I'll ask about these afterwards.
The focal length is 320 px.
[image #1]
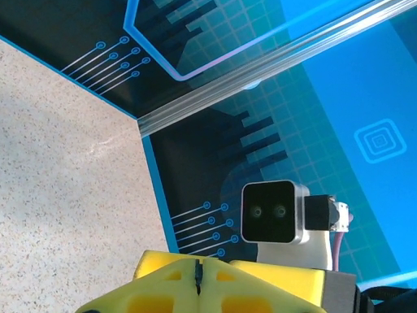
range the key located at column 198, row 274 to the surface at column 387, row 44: 751 millimetres
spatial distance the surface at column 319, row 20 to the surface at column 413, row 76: 219 millimetres
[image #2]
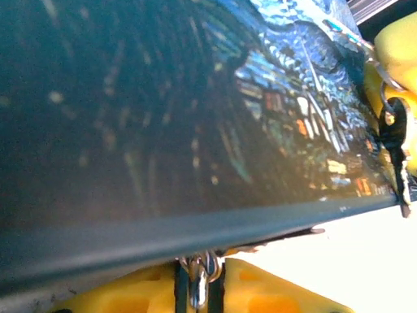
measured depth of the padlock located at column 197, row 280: 70 millimetres
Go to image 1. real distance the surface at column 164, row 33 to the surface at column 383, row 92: 453 millimetres
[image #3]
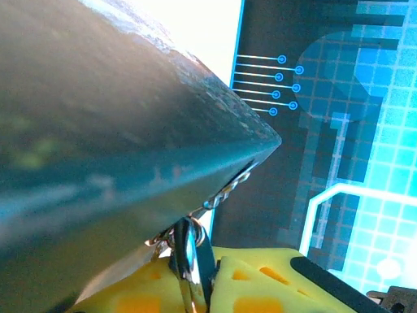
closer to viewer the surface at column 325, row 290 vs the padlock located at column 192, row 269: The padlock located at column 192, row 269
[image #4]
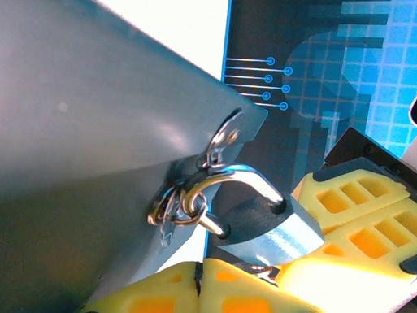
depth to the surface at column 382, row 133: 648 millimetres
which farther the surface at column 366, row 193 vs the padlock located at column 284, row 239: The surface at column 366, row 193
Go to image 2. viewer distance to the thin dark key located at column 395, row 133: 82 millimetres
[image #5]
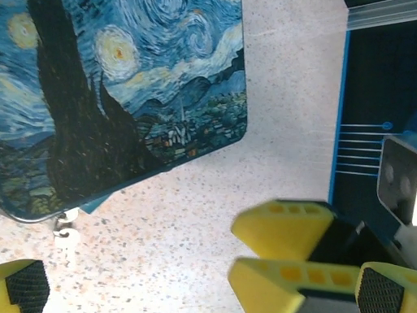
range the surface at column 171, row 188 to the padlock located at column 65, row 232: 104 millimetres
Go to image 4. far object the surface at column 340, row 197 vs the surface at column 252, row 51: The surface at column 252, row 51
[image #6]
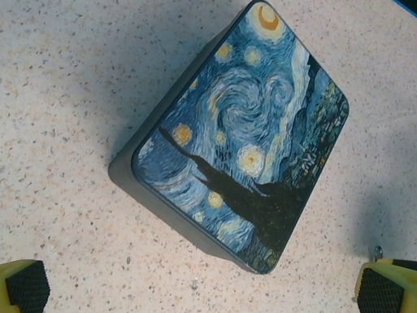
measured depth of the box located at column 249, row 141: 224 millimetres
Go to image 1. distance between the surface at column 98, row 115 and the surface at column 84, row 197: 202 millimetres
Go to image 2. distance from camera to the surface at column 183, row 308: 68 millimetres
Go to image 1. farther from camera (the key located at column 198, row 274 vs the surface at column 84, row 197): The surface at column 84, row 197
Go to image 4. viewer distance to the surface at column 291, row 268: 102 millimetres
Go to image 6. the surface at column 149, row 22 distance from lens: 279 millimetres
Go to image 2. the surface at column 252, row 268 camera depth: 84 millimetres
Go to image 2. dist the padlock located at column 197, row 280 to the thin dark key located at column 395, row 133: 61 millimetres
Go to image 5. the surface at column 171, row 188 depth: 285 millimetres
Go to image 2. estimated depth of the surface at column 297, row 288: 72 millimetres
